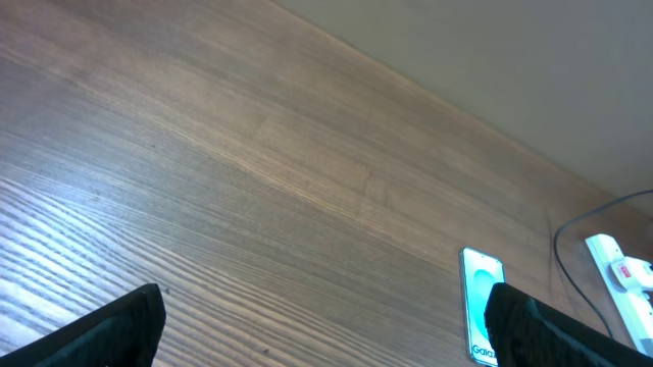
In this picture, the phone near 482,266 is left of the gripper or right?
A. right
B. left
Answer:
A. right
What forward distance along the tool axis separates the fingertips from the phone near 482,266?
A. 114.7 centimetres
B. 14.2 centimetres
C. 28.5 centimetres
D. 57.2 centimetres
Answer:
C. 28.5 centimetres
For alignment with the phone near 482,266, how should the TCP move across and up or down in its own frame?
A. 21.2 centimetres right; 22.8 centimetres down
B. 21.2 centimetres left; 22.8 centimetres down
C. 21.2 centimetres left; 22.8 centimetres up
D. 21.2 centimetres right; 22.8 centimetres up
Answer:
A. 21.2 centimetres right; 22.8 centimetres down
